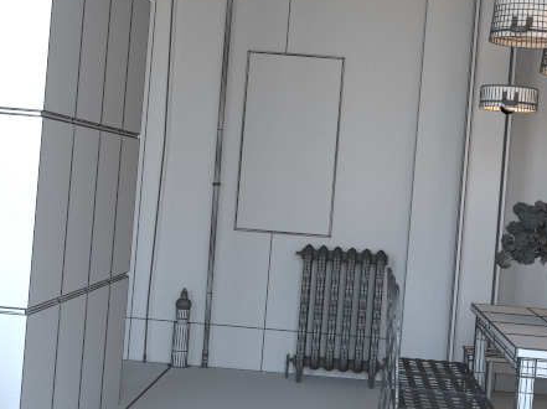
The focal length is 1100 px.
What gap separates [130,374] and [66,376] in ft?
7.70

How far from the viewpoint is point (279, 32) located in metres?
8.12

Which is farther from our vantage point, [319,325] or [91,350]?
[319,325]

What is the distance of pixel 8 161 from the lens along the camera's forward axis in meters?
4.59

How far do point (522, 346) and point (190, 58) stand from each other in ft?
14.1

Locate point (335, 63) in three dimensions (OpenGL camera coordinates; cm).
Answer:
(46, 104, -808)

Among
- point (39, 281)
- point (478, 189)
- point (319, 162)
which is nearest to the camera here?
point (39, 281)

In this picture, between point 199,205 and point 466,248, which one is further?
point 199,205

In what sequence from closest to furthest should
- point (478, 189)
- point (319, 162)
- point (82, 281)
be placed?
1. point (82, 281)
2. point (478, 189)
3. point (319, 162)

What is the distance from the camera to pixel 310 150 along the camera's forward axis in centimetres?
810

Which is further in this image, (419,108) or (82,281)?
(419,108)

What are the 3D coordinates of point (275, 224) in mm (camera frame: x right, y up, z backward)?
(21, -150, -8132)

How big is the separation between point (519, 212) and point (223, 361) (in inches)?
125

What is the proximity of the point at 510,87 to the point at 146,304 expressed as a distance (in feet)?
11.5

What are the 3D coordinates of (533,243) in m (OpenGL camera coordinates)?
(1.33, -0.20, -5.57)

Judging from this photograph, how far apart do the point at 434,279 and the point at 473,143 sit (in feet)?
3.58

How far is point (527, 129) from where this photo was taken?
25.7 feet

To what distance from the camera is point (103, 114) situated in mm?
5623

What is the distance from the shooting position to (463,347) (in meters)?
6.73

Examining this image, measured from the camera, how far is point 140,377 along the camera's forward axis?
298 inches

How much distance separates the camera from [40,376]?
486 cm

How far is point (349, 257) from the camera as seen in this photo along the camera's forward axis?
7785 mm

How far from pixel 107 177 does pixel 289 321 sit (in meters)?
2.71
